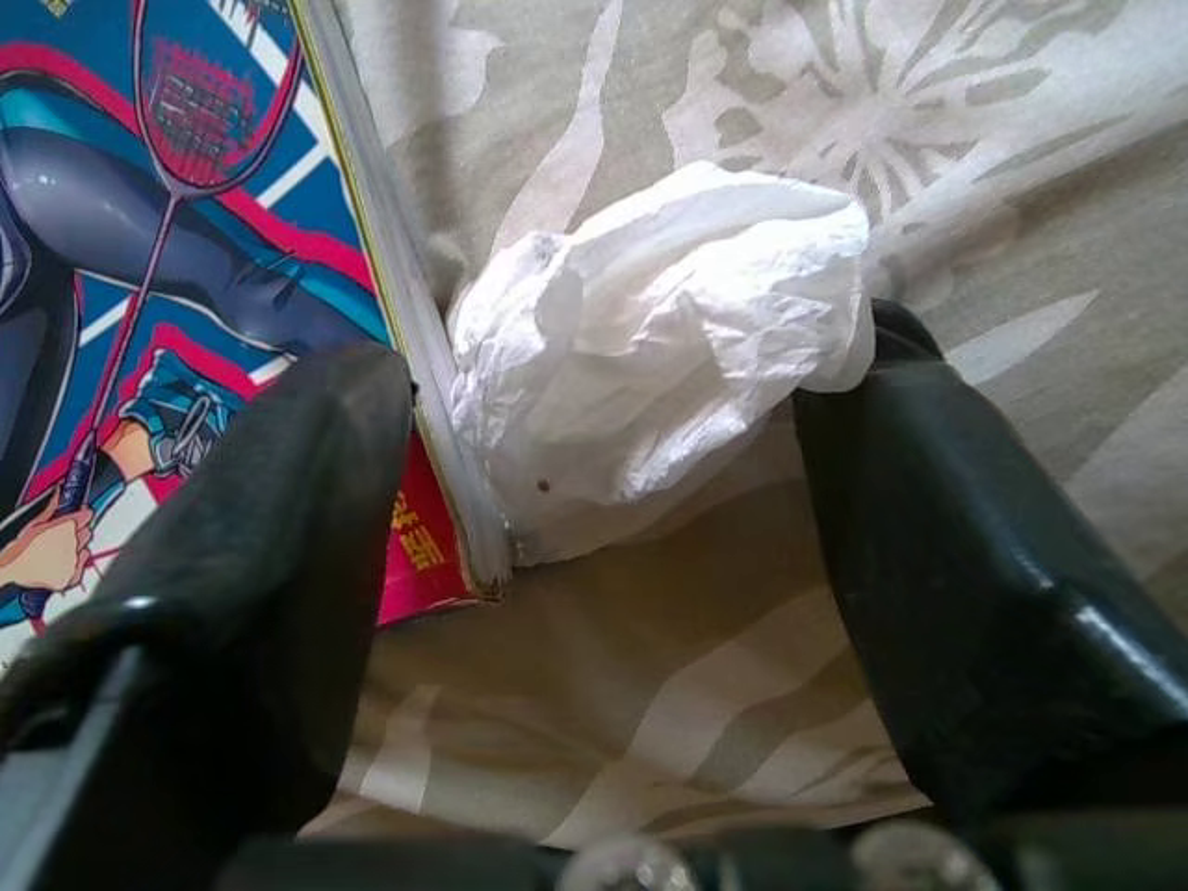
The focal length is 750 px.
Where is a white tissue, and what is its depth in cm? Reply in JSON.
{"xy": [628, 344], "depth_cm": 7.9}
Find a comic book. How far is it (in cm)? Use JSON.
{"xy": [205, 232], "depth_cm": 11.1}
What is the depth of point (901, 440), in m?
0.069
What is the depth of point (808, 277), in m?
0.073
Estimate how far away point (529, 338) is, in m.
0.082
